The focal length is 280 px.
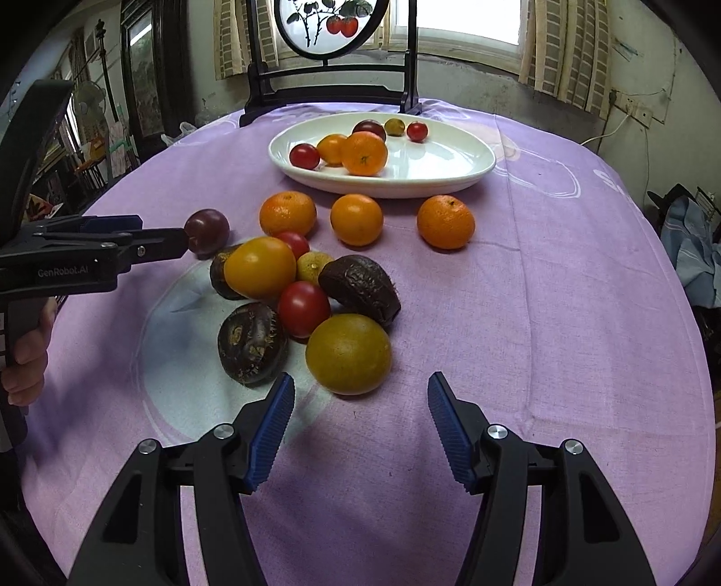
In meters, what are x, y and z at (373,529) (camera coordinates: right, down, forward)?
(0.005, 0.097, 0.093)

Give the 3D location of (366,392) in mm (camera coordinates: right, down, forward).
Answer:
(2, 39, 122)

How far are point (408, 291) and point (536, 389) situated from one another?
0.099m

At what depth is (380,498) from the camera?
10.2 centimetres

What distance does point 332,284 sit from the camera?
14.1cm

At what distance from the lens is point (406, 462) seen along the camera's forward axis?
0.367ft

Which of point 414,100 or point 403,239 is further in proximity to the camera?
point 414,100

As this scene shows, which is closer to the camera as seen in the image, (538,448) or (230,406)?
(538,448)

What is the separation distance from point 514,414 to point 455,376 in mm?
39

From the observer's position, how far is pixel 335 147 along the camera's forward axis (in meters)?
0.252

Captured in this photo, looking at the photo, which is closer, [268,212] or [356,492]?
[356,492]

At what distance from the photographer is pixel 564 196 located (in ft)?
0.825

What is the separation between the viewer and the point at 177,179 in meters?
0.305

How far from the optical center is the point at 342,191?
0.701 ft

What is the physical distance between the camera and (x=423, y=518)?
94mm

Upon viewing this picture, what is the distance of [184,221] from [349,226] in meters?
0.188

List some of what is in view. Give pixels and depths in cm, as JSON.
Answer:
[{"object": "orange mandarin", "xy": [364, 153], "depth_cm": 22.8}, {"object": "mustard-yellow tomato", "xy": [348, 354], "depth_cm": 11.3}, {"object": "cloth", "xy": [541, 278], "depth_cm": 17.8}, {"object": "plate", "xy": [449, 157], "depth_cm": 29.2}]

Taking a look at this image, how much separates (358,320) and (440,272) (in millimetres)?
87
